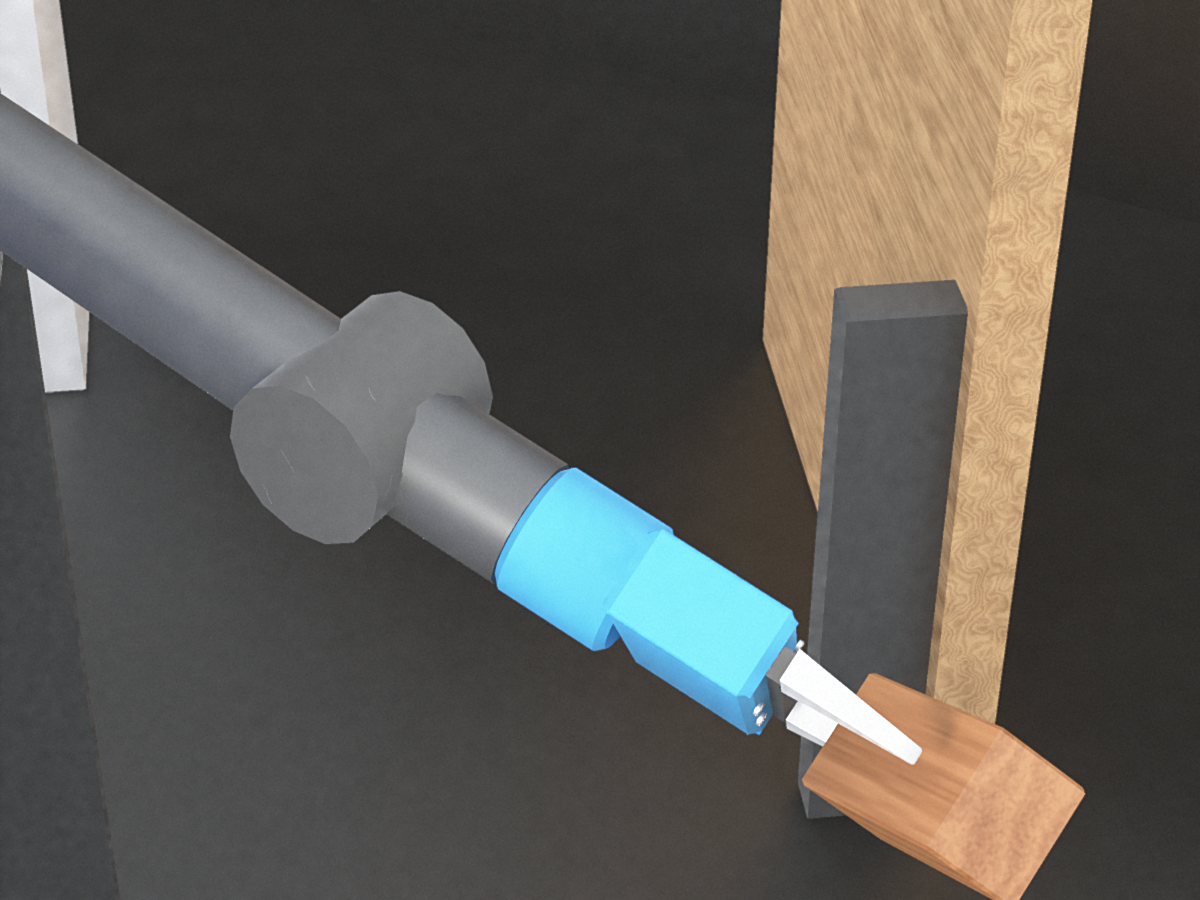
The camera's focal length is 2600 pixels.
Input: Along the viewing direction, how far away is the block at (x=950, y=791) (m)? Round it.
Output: Around 0.8 m.
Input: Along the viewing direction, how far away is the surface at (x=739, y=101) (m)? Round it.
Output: Around 3.4 m.
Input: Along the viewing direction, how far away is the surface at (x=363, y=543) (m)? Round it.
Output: Around 2.7 m.
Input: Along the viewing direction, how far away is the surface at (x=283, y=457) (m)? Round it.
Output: Around 0.9 m.
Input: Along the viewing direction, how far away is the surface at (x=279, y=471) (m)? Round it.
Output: Around 0.9 m.
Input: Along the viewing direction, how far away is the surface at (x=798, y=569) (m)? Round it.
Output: Around 2.6 m.
